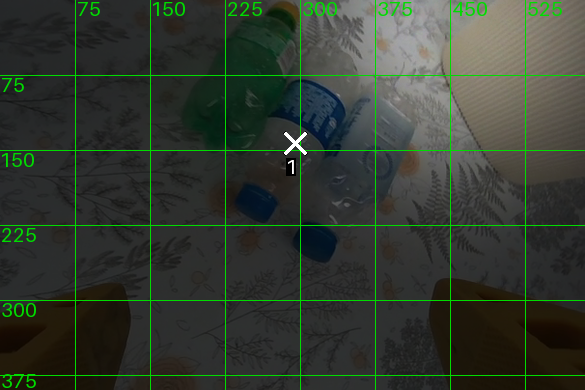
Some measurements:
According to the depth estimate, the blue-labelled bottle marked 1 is two hundred eighty-six millimetres from the camera.
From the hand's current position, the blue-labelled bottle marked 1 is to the right.
